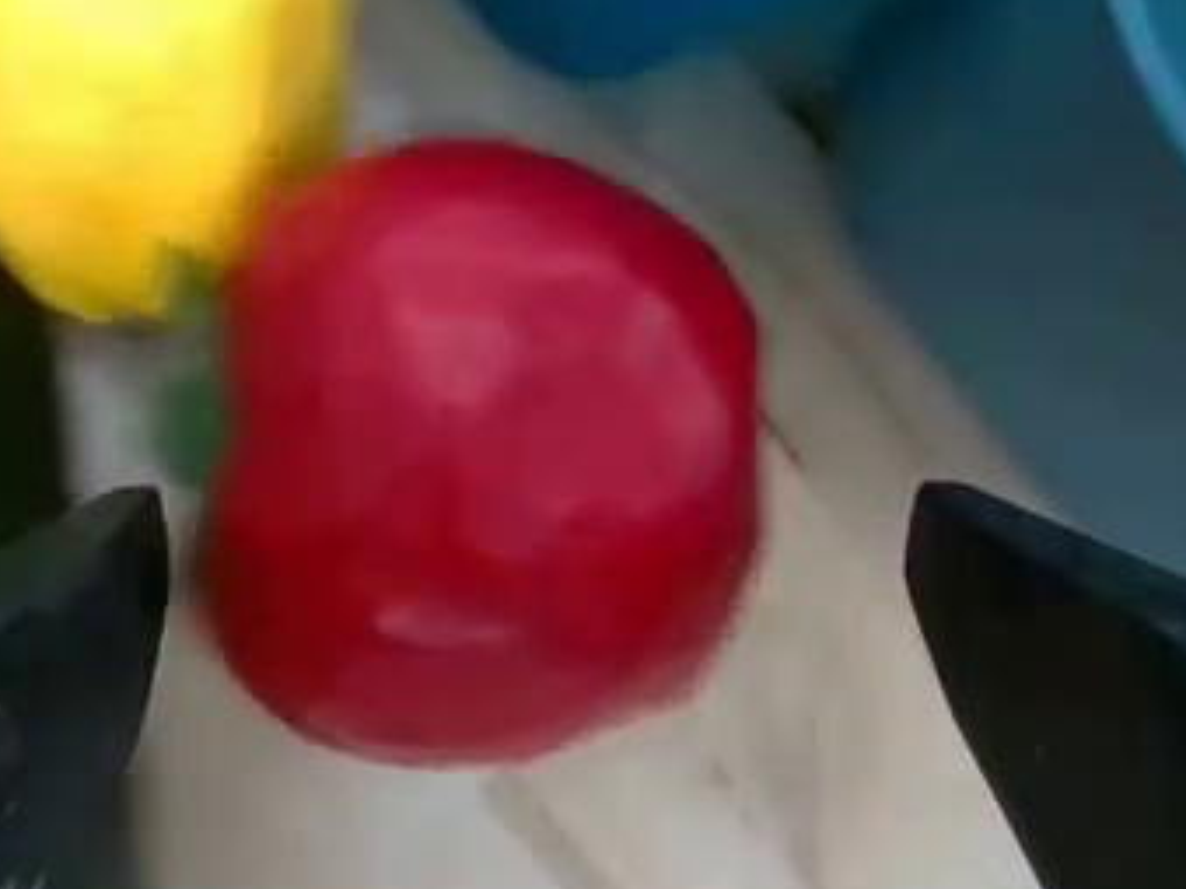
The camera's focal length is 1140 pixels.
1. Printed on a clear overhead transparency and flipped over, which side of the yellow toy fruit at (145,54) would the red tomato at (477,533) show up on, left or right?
Left
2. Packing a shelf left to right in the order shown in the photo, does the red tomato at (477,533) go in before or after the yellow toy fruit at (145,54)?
After
